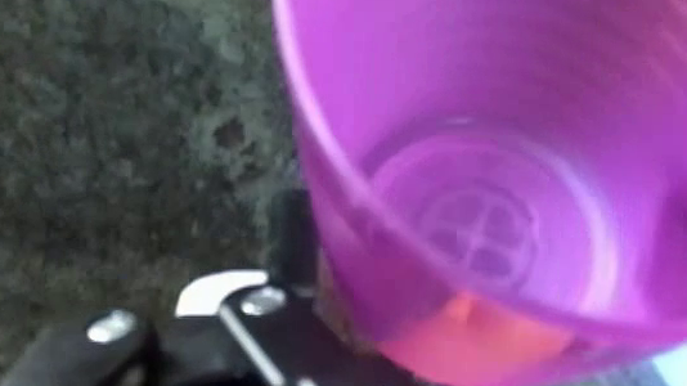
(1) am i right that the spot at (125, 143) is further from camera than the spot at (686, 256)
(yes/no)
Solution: yes
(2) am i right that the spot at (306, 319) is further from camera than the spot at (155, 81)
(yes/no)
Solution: no
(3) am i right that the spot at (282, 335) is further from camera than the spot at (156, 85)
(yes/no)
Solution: no
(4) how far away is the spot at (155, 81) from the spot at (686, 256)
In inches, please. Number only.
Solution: 6.9
